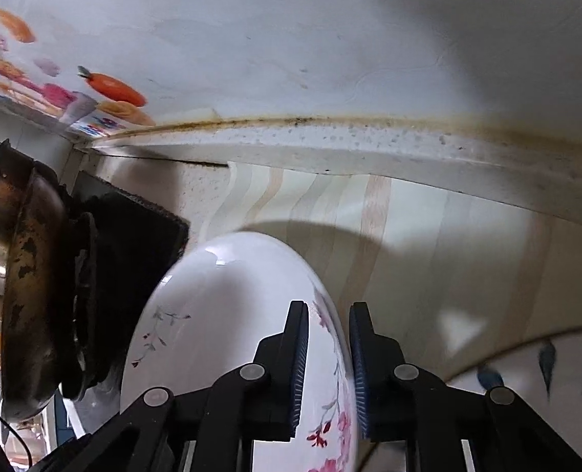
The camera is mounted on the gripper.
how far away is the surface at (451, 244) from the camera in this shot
Somewhere near 12 cm.
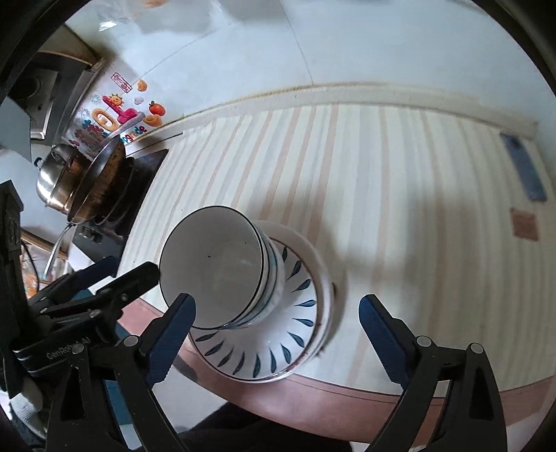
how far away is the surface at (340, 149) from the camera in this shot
Somewhere near 32 cm.
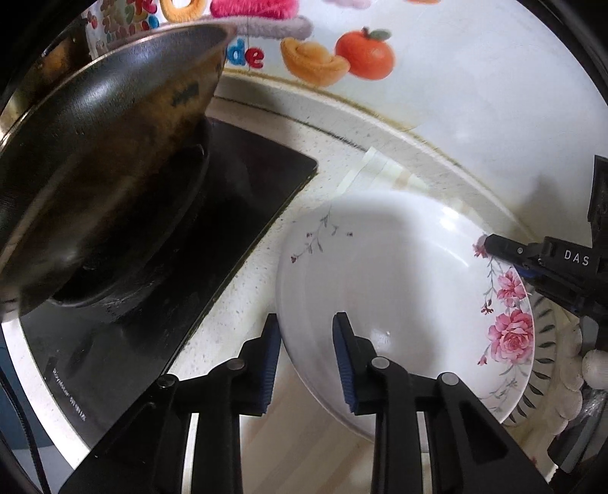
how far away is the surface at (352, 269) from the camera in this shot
Somewhere near 16 cm.
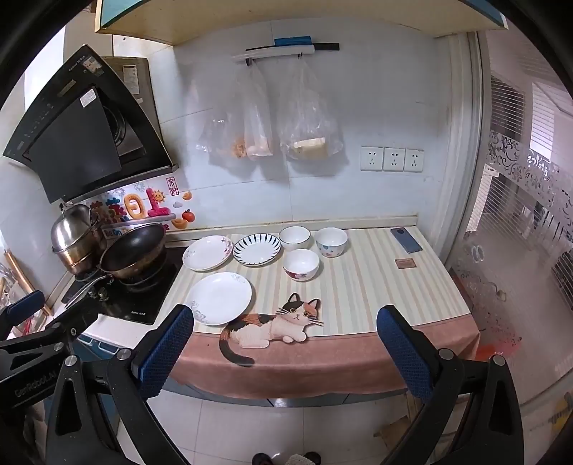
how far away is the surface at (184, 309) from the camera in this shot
Somewhere near 11 cm.
